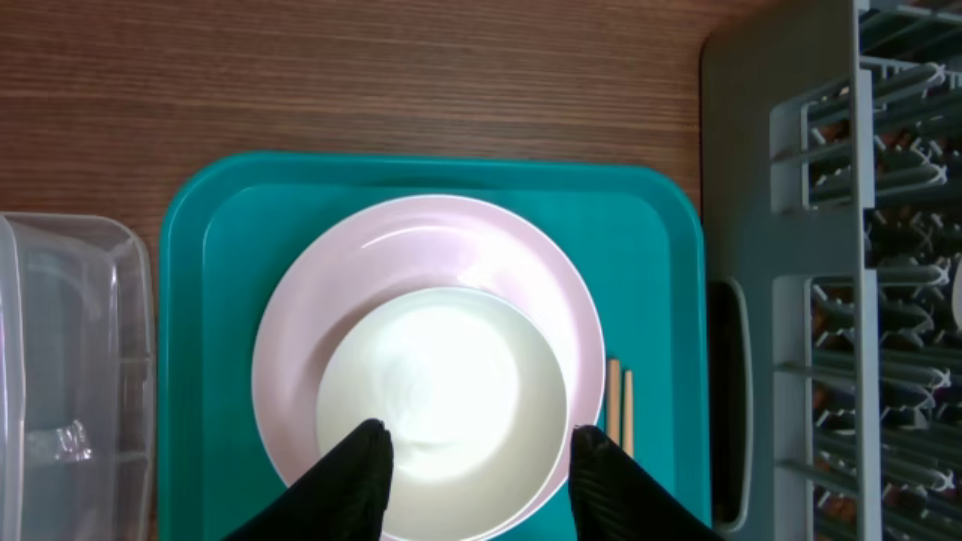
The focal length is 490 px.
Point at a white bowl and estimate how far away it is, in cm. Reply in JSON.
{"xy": [445, 368], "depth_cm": 27.2}
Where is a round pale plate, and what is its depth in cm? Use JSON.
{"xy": [426, 241], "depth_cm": 26.7}
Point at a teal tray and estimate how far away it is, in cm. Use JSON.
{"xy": [265, 200], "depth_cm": 25.8}
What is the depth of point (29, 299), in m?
0.228
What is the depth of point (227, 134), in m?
0.257
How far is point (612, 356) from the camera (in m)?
0.299
